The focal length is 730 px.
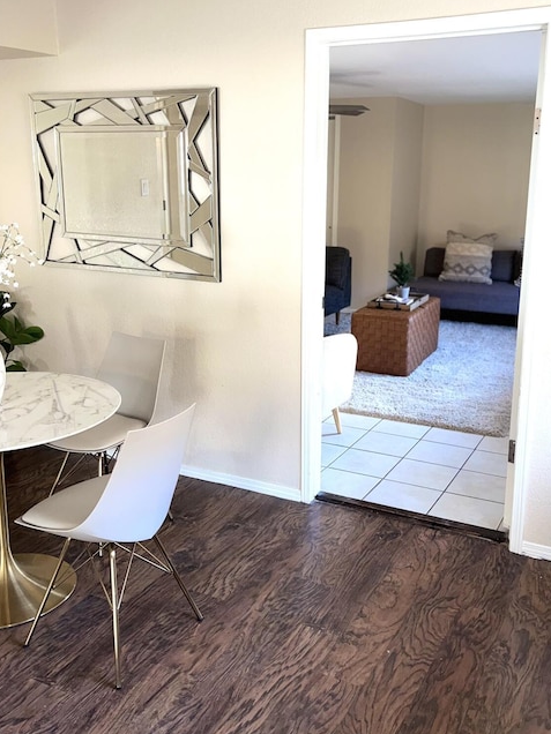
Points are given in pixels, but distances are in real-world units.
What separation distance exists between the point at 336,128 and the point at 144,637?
6166 millimetres

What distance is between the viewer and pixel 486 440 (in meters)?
4.25

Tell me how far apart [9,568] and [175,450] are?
0.99 m

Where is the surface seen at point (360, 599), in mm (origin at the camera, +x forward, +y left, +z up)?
(2739, -316, -858)

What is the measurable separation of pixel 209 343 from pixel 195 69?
1.27 m

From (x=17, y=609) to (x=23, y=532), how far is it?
655 mm

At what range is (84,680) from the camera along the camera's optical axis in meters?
2.32

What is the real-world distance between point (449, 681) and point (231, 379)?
1701 millimetres

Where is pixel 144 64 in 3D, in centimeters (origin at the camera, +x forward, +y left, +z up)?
(336, 62, 143)

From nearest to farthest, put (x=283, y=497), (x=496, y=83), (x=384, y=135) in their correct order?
(x=283, y=497)
(x=496, y=83)
(x=384, y=135)

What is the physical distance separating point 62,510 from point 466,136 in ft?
23.2

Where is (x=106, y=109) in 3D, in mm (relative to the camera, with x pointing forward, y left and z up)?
(3497, 827, 1265)

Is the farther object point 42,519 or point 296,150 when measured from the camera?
point 296,150

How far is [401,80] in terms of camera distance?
593cm

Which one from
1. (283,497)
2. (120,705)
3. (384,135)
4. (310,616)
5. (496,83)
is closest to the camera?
(120,705)

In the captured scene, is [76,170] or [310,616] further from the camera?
[76,170]

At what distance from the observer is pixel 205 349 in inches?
140

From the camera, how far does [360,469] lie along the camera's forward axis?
3.84 m

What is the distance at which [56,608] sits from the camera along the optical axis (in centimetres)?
267

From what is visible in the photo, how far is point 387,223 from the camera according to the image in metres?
7.62

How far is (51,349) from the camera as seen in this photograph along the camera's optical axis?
13.5 feet

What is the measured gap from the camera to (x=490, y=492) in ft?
11.7

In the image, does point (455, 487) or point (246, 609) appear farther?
point (455, 487)
